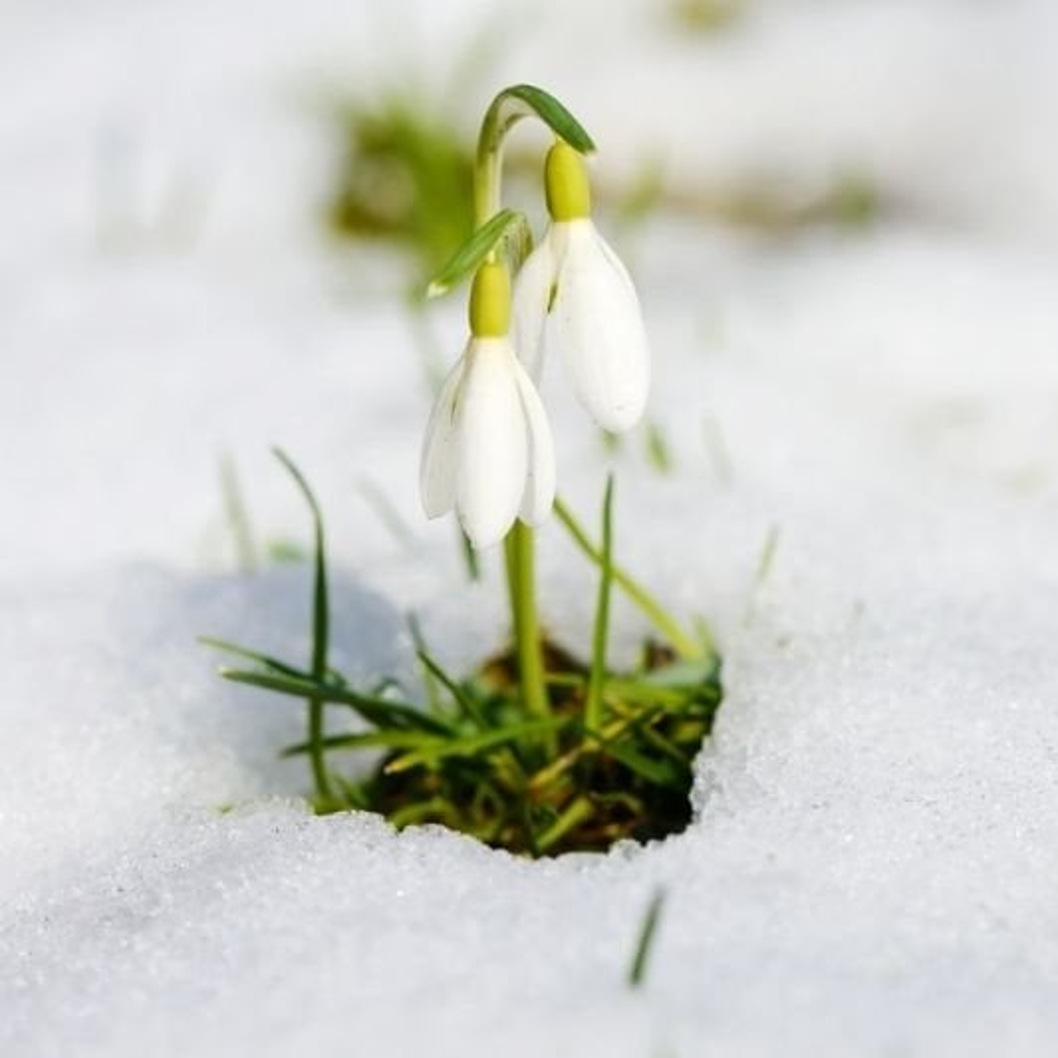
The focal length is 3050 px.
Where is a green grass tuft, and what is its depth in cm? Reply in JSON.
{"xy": [499, 739], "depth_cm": 39.1}
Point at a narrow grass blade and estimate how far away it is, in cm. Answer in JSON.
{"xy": [318, 632], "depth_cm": 39.6}
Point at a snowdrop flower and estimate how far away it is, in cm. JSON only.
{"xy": [584, 302], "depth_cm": 35.4}
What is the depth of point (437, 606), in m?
0.444
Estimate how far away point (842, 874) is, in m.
0.361
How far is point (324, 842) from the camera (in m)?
0.372
